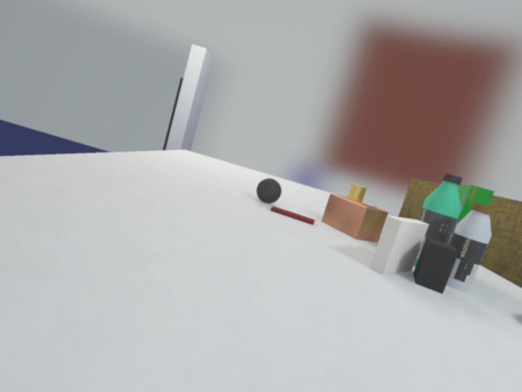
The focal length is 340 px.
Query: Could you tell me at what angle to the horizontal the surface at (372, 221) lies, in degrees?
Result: 90 degrees
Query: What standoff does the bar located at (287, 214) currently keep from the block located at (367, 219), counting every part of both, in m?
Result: 0.044 m
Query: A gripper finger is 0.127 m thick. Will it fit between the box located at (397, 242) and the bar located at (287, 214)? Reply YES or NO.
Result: YES
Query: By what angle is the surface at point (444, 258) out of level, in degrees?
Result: 90 degrees
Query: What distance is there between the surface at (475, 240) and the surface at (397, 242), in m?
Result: 0.136 m
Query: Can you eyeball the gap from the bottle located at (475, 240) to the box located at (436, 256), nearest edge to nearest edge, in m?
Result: 0.013 m
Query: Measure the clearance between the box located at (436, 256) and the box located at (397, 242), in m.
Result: 0.007 m
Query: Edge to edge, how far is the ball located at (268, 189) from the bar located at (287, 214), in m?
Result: 0.035 m
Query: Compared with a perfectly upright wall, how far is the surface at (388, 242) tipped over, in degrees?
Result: 0 degrees
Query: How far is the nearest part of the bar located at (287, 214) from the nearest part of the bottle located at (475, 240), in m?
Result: 0.246 m
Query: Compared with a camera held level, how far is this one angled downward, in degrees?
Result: 8 degrees
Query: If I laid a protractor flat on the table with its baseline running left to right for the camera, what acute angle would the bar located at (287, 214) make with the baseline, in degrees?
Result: 13 degrees
